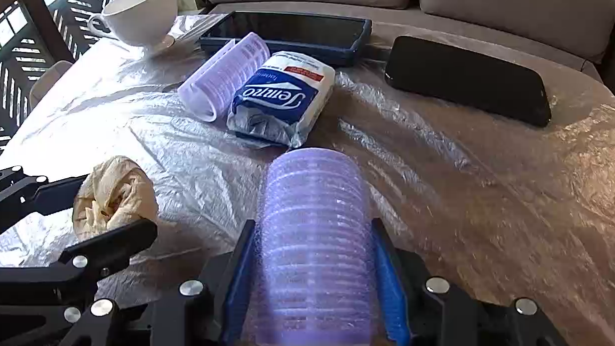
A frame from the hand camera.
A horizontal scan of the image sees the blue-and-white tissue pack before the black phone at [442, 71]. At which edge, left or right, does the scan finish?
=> right
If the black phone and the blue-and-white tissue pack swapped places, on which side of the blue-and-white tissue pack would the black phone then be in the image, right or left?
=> left
